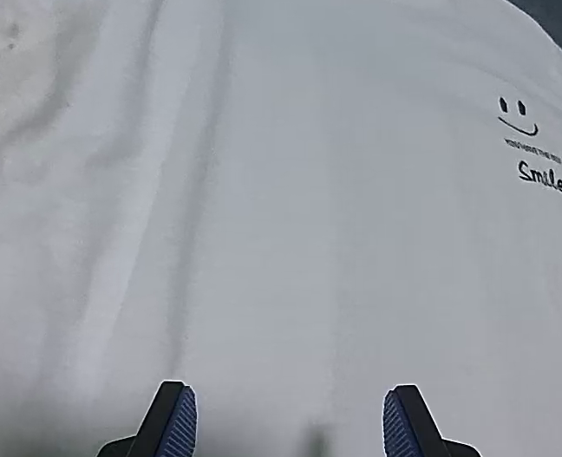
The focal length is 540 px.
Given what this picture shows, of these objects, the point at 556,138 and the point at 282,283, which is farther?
the point at 556,138

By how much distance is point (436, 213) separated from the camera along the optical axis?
26.4cm

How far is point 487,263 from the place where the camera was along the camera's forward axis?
0.262m

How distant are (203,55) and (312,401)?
0.173 metres

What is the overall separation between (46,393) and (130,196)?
0.270 ft

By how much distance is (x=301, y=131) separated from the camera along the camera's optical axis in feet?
0.856

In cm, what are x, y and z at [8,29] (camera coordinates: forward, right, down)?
(21.2, -12.5, -9.3)

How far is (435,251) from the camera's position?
25.0cm

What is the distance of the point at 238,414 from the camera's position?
0.179m

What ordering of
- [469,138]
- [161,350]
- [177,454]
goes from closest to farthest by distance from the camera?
[177,454], [161,350], [469,138]

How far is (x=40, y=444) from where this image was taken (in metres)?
0.146

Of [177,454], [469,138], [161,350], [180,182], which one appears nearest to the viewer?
[177,454]

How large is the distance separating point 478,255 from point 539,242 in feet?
0.190

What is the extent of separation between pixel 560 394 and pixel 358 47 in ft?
0.765

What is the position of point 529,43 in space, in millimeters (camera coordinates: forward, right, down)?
(423, 222, -168)

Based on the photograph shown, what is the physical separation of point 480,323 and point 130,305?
0.526 ft

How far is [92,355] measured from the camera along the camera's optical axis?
6.62 inches

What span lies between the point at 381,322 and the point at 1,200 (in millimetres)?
157

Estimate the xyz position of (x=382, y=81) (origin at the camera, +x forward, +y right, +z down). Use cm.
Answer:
(30.9, 6.0, -8.9)

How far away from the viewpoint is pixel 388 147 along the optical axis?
0.914ft

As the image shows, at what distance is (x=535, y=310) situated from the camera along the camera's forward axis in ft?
0.852
